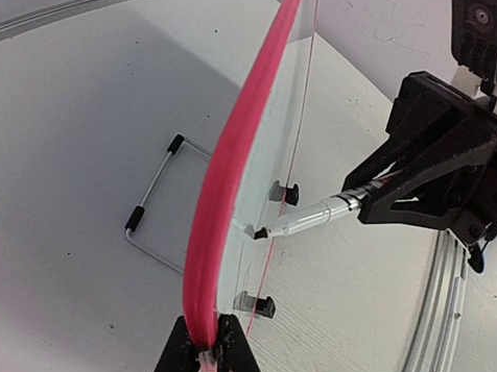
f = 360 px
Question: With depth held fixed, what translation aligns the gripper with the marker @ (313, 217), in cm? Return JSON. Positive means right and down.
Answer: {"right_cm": 4.1, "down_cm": -0.2}

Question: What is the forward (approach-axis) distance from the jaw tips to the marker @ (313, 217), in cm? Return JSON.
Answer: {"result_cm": 5.0}

